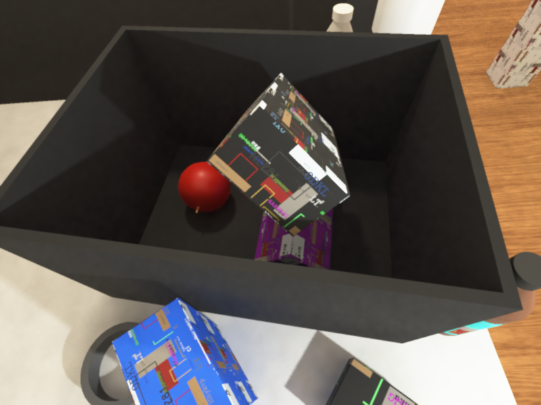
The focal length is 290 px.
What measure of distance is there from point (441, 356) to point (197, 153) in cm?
48.7

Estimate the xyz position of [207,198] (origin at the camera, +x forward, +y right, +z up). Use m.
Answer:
(0.421, -0.091, 0.006)

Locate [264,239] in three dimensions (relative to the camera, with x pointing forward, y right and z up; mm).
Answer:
(379, -8, -49)

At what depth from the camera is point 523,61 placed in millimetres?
1706

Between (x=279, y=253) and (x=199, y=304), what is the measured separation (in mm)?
116

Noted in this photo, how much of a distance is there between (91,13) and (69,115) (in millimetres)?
548

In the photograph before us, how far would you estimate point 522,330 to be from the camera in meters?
1.150

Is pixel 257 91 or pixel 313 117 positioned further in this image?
pixel 257 91

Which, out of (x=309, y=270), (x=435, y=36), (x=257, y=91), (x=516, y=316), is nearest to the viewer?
(x=309, y=270)

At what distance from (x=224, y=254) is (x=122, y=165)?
19.0cm

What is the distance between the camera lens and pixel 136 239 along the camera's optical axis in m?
0.444

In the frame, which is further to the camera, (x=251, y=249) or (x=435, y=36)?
(x=251, y=249)

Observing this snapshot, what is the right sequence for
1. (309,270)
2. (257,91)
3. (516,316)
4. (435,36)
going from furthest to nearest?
1. (257,91)
2. (435,36)
3. (516,316)
4. (309,270)

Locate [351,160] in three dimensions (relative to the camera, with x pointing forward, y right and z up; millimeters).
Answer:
(514, 145, 74)

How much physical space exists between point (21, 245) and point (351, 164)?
0.454m

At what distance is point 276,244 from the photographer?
1.166ft

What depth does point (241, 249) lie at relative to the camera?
1.440 feet

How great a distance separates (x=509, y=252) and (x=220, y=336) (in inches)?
59.23

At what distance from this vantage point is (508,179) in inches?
59.56

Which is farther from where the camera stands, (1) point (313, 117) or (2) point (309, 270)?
(1) point (313, 117)

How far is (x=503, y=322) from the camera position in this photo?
0.888 feet

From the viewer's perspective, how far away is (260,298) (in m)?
0.264

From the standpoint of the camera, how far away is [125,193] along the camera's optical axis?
1.333ft
